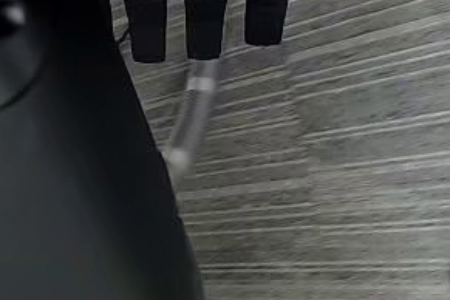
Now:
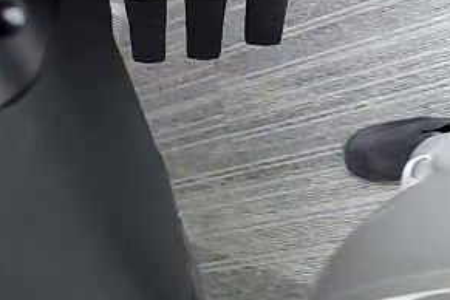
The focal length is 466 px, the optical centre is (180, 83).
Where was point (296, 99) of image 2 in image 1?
[397, 201]
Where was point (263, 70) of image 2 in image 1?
[361, 162]
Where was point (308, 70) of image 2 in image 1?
[414, 171]
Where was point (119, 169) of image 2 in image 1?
on the gripper
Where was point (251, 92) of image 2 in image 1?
[344, 184]
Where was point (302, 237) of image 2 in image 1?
out of view
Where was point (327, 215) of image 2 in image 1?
out of view
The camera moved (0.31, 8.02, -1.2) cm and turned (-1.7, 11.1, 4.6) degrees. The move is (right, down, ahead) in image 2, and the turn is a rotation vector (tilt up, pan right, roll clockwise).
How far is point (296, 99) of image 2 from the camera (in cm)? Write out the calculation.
Same point in image 1: (397, 201)
Lens distortion: small
Without the rotation = (397, 201) rotated by (1.7, -11.1, -4.6) degrees = (302, 166)
Parallax in y = 166 - 99 = 67 px
Pixels from centre = 166 - 83 = 83 px
Depth = (focal length * move down - pixels from centre * move ahead) / parallax = (466 * 8.02 - 83 * (-1.2)) / 67 = (3737.32 - (-99.6)) / 67 = 3836.92 / 67 = 57.3 cm
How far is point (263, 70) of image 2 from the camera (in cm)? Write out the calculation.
Same point in image 1: (361, 162)
Lens distortion: small
Without the rotation = (361, 162) rotated by (1.7, -11.1, -4.6) degrees = (268, 134)
Parallax in y = 134 - 70 = 64 px
Pixels from centre = 134 - 83 = 51 px
Depth = (focal length * move down - pixels from centre * move ahead) / parallax = (466 * 8.02 - 51 * (-1.2)) / 64 = (3737.32 - (-61.2)) / 64 = 3798.52 / 64 = 59.4 cm
